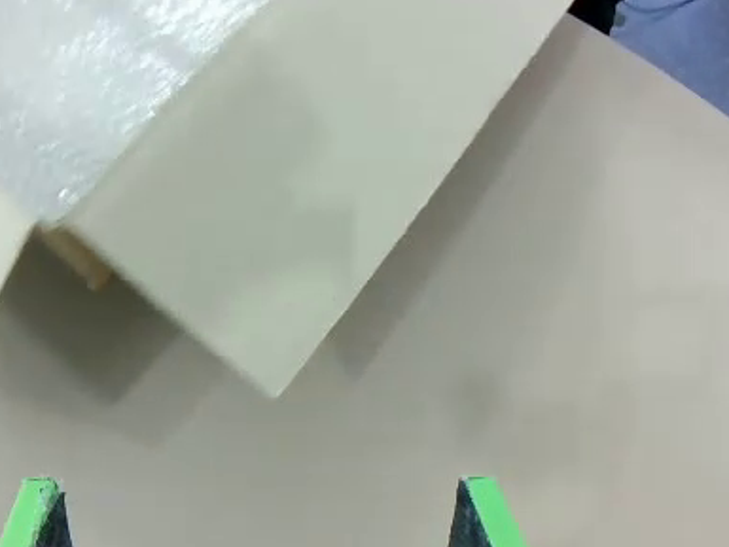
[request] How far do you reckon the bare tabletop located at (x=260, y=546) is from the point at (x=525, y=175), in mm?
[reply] 285 mm.
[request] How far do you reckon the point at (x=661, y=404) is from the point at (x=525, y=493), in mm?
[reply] 106 mm.
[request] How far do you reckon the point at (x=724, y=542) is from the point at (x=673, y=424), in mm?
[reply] 88 mm.
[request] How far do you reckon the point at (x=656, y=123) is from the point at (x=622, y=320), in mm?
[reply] 150 mm.
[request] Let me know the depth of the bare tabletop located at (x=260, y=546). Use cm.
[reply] 37.2 cm.
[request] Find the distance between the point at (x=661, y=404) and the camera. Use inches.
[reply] 15.8 in.
